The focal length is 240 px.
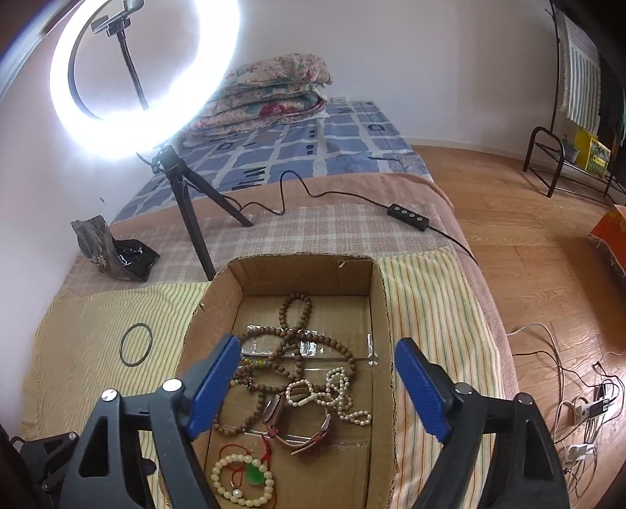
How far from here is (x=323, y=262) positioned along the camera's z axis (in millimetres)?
241

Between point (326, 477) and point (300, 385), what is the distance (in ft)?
0.30

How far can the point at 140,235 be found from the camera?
461mm

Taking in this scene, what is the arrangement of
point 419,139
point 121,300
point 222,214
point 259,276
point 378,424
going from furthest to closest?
point 419,139 → point 222,214 → point 121,300 → point 259,276 → point 378,424

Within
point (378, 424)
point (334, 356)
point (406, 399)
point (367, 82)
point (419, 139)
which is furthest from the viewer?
point (419, 139)

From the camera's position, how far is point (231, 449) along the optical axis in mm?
171

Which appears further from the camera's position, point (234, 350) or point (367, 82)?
point (367, 82)

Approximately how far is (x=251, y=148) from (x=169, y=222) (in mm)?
431

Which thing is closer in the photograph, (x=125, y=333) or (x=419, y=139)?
(x=125, y=333)

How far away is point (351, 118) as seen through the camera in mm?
862

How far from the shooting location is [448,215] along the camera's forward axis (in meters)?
0.37

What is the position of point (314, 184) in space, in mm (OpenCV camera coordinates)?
(-2, -175, 458)

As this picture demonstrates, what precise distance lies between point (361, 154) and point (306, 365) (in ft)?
1.78

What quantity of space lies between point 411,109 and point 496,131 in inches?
26.22

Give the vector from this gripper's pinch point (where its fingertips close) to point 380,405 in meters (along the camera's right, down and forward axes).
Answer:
(0.052, 0.071, 0.038)

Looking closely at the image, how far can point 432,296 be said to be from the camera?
0.25 meters

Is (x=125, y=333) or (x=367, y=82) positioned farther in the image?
(x=367, y=82)

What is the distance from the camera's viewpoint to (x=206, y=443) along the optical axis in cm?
17.3

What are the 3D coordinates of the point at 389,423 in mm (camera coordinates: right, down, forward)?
(51, 105, 137)

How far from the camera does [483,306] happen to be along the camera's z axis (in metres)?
0.25

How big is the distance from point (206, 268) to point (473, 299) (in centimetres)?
35.7

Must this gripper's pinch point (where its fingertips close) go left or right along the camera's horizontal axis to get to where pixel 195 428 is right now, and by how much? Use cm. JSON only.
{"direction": "left", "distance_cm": 3.9}

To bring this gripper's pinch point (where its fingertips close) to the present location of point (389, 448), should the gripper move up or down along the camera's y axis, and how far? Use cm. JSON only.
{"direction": "down", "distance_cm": 8.2}

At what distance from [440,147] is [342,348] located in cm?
163.5

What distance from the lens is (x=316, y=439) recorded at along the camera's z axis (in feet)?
0.53

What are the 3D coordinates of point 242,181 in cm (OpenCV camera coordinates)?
(-18.4, -23.0, 56.1)

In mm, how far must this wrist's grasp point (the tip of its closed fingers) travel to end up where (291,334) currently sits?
114
